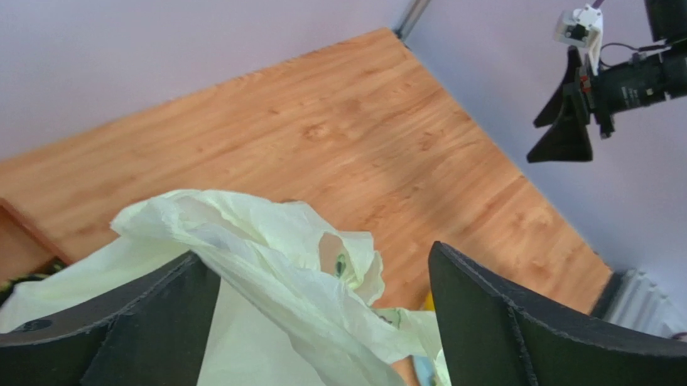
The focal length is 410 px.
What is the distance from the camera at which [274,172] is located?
0.632 meters

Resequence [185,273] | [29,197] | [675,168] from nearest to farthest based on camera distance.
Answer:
[185,273], [29,197], [675,168]

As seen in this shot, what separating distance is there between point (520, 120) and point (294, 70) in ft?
1.618

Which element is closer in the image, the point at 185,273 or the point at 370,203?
the point at 185,273

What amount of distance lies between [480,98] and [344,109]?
1.162 feet

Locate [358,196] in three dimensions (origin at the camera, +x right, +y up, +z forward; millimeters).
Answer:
(23, -6, 673)

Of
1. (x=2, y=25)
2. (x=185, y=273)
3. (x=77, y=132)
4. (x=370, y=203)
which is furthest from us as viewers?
(x=370, y=203)

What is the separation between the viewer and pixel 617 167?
2.675 feet

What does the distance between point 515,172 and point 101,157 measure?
761 mm

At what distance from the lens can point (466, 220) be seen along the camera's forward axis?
2.429 feet

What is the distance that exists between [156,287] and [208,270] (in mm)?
33

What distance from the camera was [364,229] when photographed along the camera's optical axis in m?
0.645

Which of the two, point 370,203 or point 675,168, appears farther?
point 675,168

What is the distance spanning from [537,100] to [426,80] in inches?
9.05

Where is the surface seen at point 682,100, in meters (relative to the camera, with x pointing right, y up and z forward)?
(0.569, 0.155, 0.705)

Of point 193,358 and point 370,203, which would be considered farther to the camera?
point 370,203

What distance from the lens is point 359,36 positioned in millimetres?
883

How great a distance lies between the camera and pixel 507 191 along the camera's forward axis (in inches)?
32.43

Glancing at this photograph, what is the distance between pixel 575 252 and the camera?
81.2cm

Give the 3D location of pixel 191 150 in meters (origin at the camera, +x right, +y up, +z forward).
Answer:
(-0.225, 0.062, 0.594)

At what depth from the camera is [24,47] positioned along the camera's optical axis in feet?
1.333

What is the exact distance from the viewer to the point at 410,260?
0.650m

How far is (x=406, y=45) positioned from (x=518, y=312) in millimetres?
989
